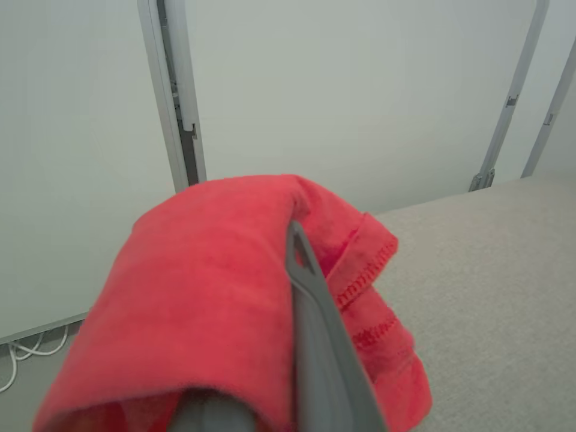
please estimate depth for the spot at pixel [89, 180]
[centimeters] Answer in a sentence.
It's 57.5 cm away.
Could you estimate how far the spot at pixel [336, 61] is from the camera, in centimeters? Answer in a sentence.
The camera is 68.1 cm from the spot at pixel [336, 61].
Judging by depth only, is the spot at pixel [536, 19] nearer to the viewer than the spot at pixel [252, 62]? (yes/no)
No
What distance separates the spot at pixel [40, 147] from the camera, in centimeters? Tell me briefly.
50.9 cm.
How distant is the spot at pixel [89, 180] from the spot at pixel [40, 147], in centimeters? Tell me briefly.
About 9.8 cm.
What is the distance between the camera and the spot at pixel [239, 20], in centimeters? Tell me briefly.
Depth: 55.2 cm.
camera to the spot at pixel [159, 125] distance pls
[centimeters] Tell me briefly.
Approximately 58.8 cm.
Estimate, in the real 3D scene, the distance from the spot at pixel [239, 20] to the spot at pixel [159, 125]. [centimeters] Tell me briefly.
Roughly 26.0 cm in a straight line.
